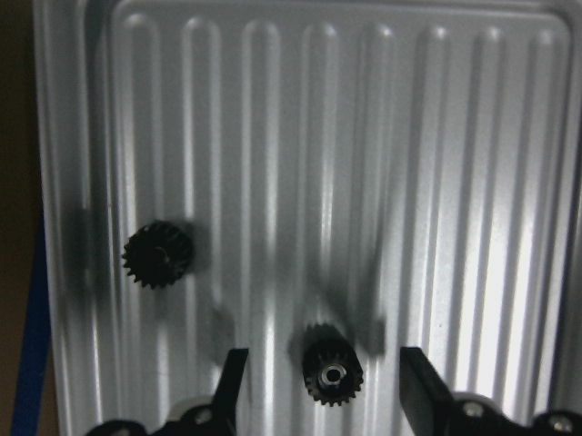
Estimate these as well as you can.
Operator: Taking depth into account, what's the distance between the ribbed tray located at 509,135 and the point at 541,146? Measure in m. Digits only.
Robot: 0.013
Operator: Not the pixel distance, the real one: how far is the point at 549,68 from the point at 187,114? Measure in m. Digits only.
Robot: 0.130
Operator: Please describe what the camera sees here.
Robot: The camera looks down on a silvery-grey ribbed tray holding two small dark gears, one at the left and one near the bottom middle. Two dark gripper fingers reach in from the bottom edge, on either side of the lower gear.
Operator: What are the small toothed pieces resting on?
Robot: They are resting on a silvery-grey surface with raised ribs.
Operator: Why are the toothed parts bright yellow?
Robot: They aren't yellow; the toothed parts are black.
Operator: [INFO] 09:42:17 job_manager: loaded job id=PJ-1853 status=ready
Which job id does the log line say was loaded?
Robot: The loaded job id is PJ-1853.
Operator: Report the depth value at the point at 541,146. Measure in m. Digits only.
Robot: 0.155
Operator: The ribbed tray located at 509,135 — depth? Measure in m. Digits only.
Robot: 0.154
